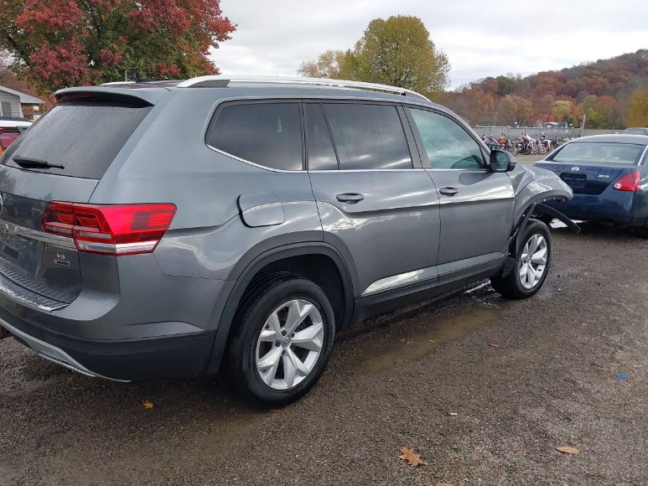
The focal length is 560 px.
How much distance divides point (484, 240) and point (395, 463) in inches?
91.9

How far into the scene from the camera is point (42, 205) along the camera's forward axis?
8.81 feet

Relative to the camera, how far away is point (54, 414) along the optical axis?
317cm

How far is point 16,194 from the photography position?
9.40 ft

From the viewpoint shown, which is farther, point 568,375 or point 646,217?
point 646,217

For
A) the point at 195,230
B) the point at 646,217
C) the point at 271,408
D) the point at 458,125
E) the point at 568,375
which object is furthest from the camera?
the point at 646,217

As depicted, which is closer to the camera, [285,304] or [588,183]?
[285,304]

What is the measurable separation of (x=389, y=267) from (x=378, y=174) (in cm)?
62

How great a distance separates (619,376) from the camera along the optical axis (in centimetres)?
387

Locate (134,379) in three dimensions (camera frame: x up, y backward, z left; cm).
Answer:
(-67, -273, 93)

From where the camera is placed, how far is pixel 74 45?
894 inches

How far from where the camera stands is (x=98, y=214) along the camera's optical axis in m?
2.49

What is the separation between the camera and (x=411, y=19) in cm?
6097

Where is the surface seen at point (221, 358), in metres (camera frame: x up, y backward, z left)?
(-0.61, -2.93, 0.54)

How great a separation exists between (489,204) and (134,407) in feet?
10.1

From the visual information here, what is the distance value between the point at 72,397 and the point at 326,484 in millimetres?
1697

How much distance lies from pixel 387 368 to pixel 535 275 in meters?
2.38

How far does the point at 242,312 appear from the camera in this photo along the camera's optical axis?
296 centimetres

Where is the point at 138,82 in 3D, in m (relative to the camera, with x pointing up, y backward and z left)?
(0.98, -3.40, 1.14)

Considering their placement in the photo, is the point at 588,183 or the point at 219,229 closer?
the point at 219,229

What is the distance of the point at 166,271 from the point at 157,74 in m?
25.3

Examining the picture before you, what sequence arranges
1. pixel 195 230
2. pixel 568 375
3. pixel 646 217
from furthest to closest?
pixel 646 217 > pixel 568 375 > pixel 195 230

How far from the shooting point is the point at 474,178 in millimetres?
4478
